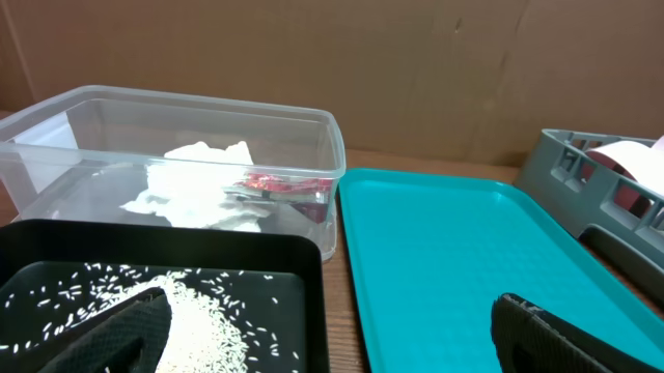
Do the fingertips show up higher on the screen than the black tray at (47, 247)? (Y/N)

N.

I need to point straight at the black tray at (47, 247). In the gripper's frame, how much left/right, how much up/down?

Left 25.2 centimetres, down 10.5 centimetres.

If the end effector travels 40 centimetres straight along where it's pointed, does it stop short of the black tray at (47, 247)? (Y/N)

N

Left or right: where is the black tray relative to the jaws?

Left.

